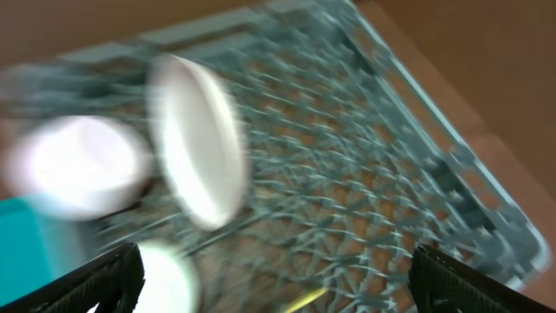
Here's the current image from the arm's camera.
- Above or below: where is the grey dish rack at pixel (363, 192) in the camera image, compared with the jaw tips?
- In the camera image, the grey dish rack at pixel (363, 192) is above the jaw tips.
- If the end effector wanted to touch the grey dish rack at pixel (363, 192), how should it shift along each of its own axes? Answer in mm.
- Move the gripper 131 millimeters right, 158 millimeters down and 294 millimeters forward.
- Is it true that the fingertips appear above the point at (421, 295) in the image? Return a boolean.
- True.
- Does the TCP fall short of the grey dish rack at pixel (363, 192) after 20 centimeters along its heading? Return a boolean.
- true
